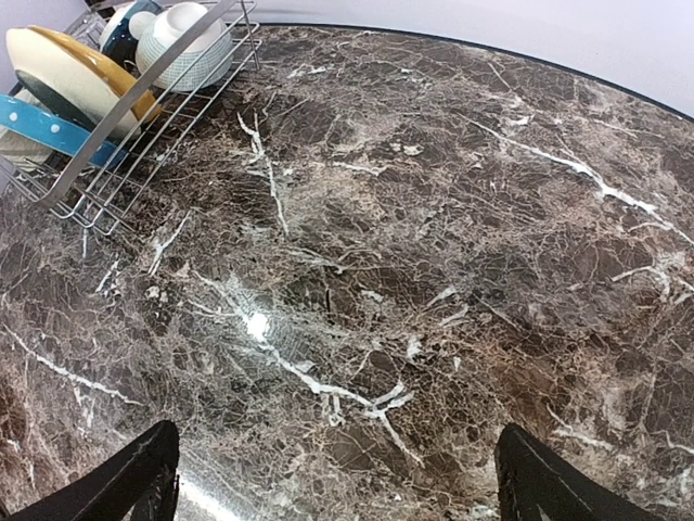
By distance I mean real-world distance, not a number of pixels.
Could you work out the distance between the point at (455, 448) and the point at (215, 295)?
Somewhere around 21.0 cm.
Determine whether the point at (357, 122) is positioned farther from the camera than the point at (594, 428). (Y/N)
Y
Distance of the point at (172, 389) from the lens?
It's roughly 26.1 cm from the lens.
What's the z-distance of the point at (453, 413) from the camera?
Approximately 21.6 cm.
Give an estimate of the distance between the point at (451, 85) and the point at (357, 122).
Approximately 10.3 cm.
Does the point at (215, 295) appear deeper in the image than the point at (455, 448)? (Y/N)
Y
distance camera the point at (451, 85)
About 32.4 cm from the camera.
